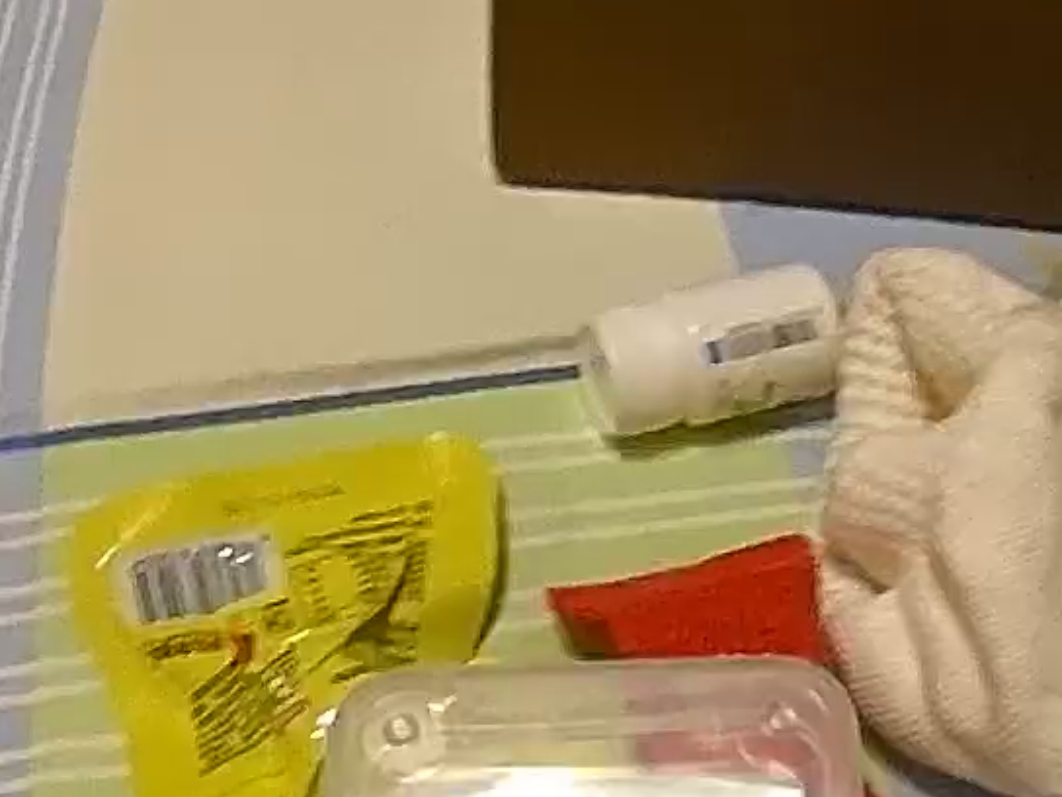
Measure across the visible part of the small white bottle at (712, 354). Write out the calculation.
Real span ~ 2.5 cm
Opposite edges: (697, 287), (726, 417)
Apparent span = sqrt((726 - 697)**2 + (417 - 287)**2) = 133 px
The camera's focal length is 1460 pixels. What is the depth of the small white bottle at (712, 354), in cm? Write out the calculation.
Depth = focal length * real span / apparent span = 1460 * 2.5 / 133 = 27.4 cm
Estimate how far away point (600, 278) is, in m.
0.303
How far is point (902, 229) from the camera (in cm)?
31.5
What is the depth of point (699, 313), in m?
0.271
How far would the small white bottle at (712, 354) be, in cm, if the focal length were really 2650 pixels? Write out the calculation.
Depth = focal length * real span / apparent span = 2650 * 2.5 / 133 = 49.8 cm
